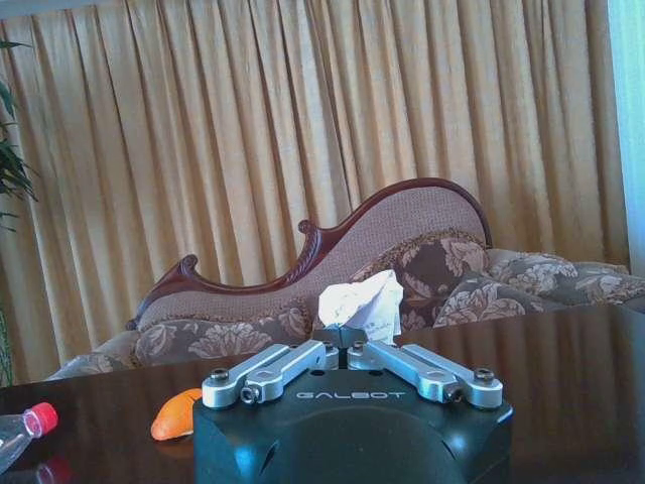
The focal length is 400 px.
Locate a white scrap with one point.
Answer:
[363, 304]

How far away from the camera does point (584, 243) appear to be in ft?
7.55

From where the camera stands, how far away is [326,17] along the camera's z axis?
2223 millimetres

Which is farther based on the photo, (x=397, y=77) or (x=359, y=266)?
(x=397, y=77)

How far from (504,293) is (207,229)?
1.74 meters

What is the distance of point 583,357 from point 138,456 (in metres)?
0.49

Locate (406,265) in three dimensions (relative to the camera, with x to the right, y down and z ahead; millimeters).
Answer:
(337, 82, 1506)

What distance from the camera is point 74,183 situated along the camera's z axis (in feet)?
7.62

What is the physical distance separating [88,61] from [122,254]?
113.6 centimetres

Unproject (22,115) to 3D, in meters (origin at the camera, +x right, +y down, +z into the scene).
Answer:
(-1.723, -0.750, 2.276)

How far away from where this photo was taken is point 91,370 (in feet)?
4.43

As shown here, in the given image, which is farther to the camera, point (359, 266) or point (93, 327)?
point (93, 327)

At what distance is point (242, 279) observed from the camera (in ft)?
7.82

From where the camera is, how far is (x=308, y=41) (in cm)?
219.3

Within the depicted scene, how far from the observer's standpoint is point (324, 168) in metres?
2.24

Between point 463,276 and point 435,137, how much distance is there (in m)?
1.13

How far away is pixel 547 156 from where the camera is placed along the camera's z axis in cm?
226.5

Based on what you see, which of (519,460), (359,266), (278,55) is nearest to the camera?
(519,460)
